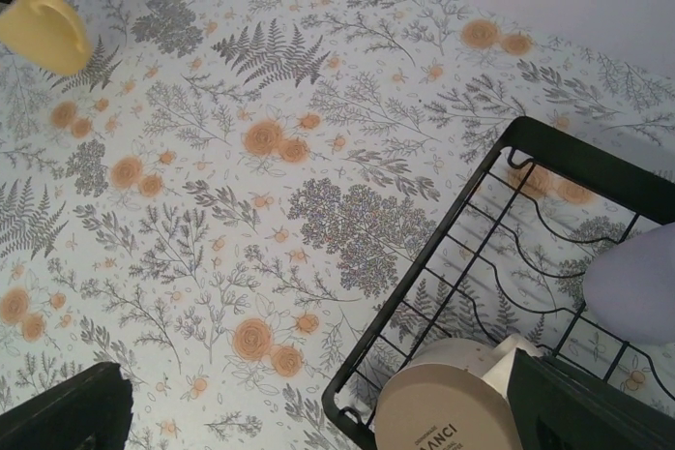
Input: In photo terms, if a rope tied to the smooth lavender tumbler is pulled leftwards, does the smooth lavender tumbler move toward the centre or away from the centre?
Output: Toward the centre
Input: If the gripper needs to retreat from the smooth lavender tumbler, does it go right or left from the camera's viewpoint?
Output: Left
